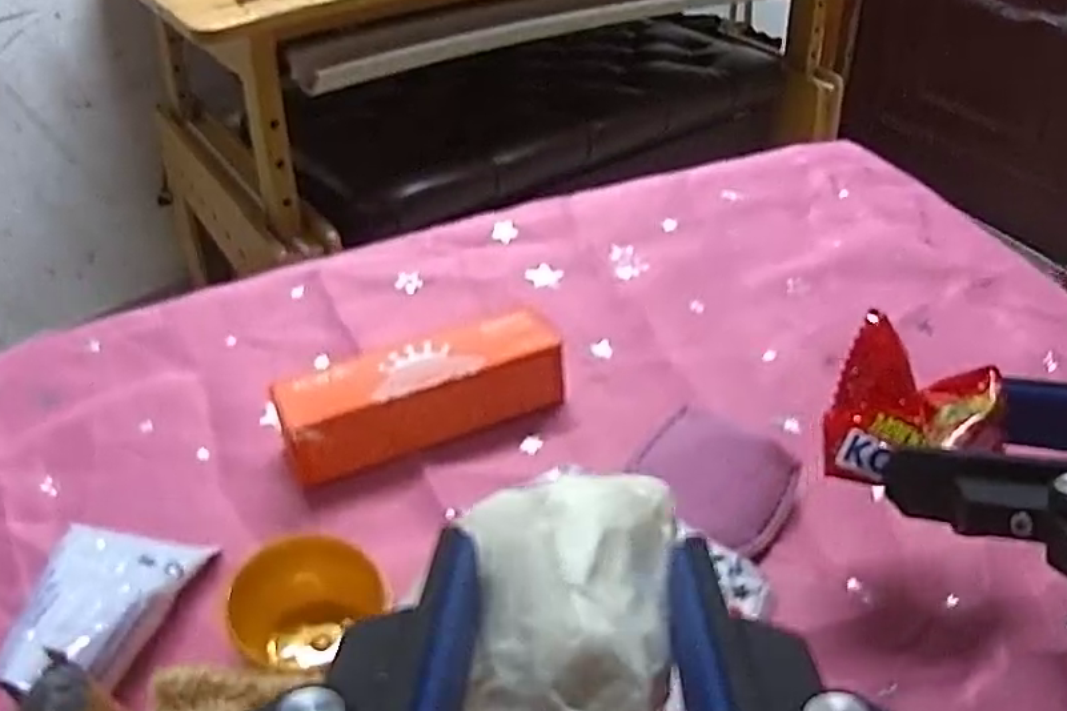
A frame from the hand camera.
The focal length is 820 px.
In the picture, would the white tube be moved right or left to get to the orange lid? right
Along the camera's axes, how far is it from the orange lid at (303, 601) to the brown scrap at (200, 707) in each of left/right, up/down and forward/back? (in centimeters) 1.2 left / 1.4 down / 4.4 back
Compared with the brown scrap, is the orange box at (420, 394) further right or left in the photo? right
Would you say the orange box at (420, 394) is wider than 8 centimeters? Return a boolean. False
